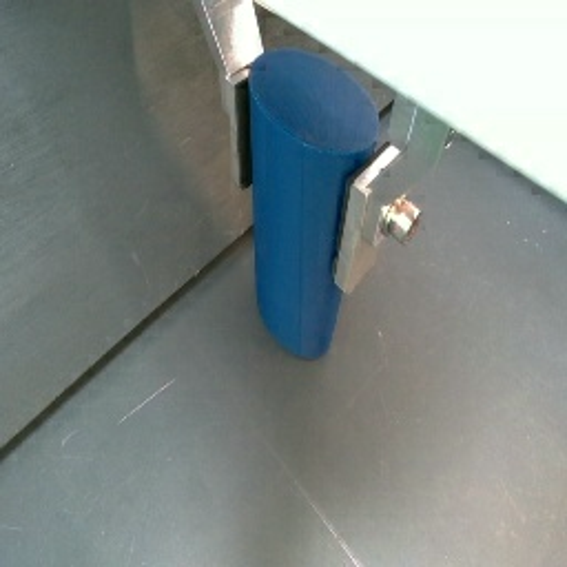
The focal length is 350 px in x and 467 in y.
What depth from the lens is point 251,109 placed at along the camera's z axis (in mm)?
128

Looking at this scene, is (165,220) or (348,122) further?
(165,220)

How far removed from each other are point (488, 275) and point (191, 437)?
0.190 m

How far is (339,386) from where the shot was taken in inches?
7.08

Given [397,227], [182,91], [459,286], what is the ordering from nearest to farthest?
[397,227]
[182,91]
[459,286]

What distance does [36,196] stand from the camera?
155 millimetres

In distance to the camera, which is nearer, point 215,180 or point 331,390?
point 331,390

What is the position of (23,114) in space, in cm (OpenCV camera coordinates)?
(-11.1, -5.7, 15.0)

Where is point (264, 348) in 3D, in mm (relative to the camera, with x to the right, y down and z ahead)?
(-7, 25, 188)

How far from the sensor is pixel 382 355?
0.618 ft

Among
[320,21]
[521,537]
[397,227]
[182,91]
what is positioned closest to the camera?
[320,21]

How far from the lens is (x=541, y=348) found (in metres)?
0.194

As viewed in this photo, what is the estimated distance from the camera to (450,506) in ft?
0.512

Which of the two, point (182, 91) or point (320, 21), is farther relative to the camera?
point (182, 91)

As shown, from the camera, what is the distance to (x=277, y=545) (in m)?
0.147

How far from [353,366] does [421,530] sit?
64 mm

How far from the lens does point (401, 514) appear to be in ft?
0.505

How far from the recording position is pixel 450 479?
161 mm

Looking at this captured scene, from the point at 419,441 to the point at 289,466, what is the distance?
0.213 feet

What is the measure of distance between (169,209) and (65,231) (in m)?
0.050

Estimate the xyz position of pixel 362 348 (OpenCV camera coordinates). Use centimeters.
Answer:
(4.7, 2.6, 19.0)

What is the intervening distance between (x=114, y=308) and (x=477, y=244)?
8.76 inches

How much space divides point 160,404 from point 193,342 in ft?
0.097
